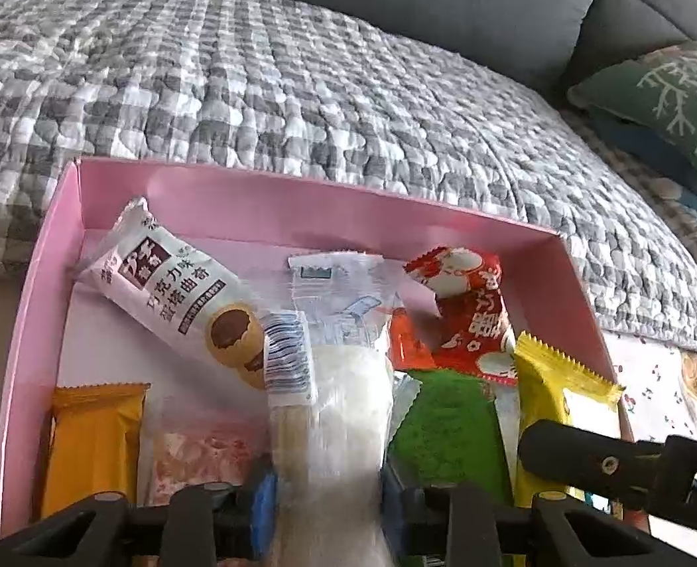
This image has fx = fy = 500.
Depth-wise, the point at column 49, row 180 exceeds the white cookie packet at column 182, row 296 by 3.4 centimeters.
From the lens, the point at column 312, row 259 is about 23.7 centimeters away.
The distance between the lens and the red packet at column 473, row 310 is 22.2 centimeters.
Subtracting the depth of the point at column 323, row 564 from that of the green packet at column 449, row 428 gives 4.9 centimeters.
Of the grey checked quilt at column 266, row 83 and the pink box at column 48, row 270, the more remote from the camera is the grey checked quilt.
